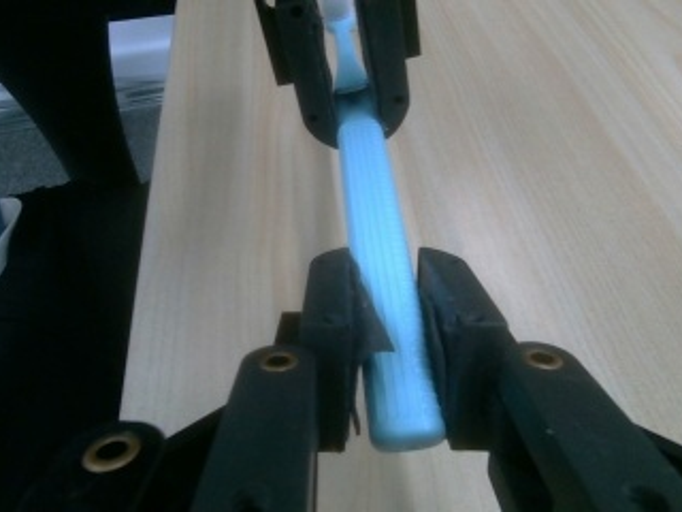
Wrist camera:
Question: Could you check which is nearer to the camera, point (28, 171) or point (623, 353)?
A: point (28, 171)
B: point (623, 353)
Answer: B

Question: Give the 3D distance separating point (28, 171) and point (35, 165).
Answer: 0.019 meters.

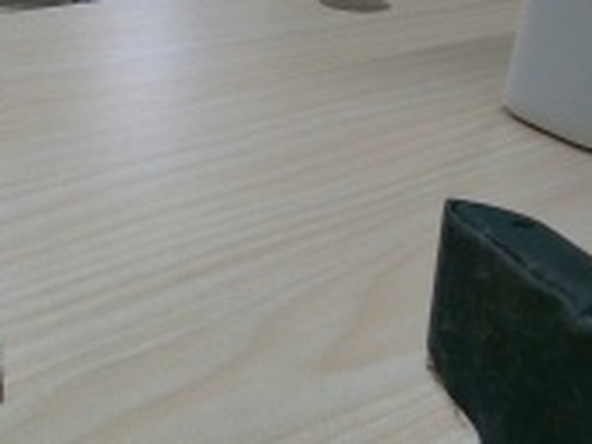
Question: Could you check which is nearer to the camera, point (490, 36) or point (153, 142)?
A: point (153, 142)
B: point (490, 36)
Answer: A

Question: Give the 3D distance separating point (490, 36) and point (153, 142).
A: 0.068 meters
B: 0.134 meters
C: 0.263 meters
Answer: C

